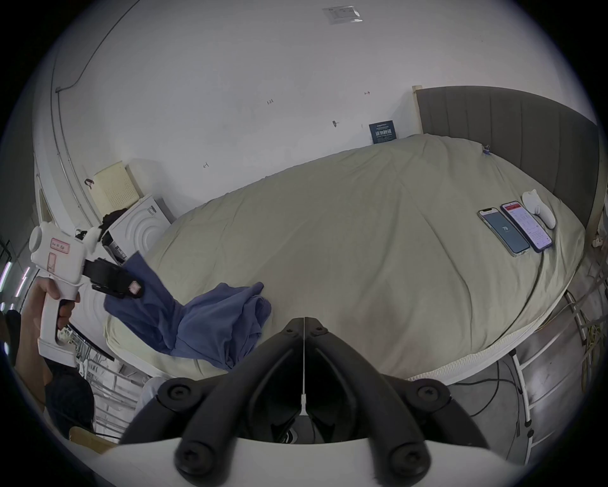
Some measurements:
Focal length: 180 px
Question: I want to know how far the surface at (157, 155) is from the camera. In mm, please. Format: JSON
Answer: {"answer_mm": 1067}

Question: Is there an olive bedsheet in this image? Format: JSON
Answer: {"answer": true}

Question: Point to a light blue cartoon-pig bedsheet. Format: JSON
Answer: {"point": null}

